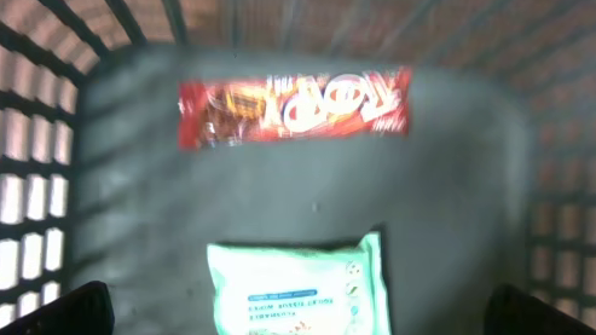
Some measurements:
What is the depth value of the mint-green pack at column 299, row 299 in cm? Return JSON.
=> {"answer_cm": 28.1}
What is the depth value of the red snack bar at column 293, row 111 in cm? Return JSON.
=> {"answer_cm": 29.4}
What is the depth value of the point at column 346, row 202 in cm? Return JSON.
=> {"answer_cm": 31.2}
What is the depth value of the point at column 252, row 18 in cm? Return JSON.
=> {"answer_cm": 24.2}
What is the depth value of the point at column 73, row 19 in cm? Return JSON.
=> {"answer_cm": 22.7}
What is the depth value of the point at column 588, row 102 in cm? Return JSON.
=> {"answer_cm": 26.1}
what depth is the point at column 300, row 201 at
(in cm) Return JSON.
=> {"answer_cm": 30.6}
Where along the depth axis is the point at column 335, row 163, counting from the camera in cm? Return JSON.
=> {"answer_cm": 31.1}
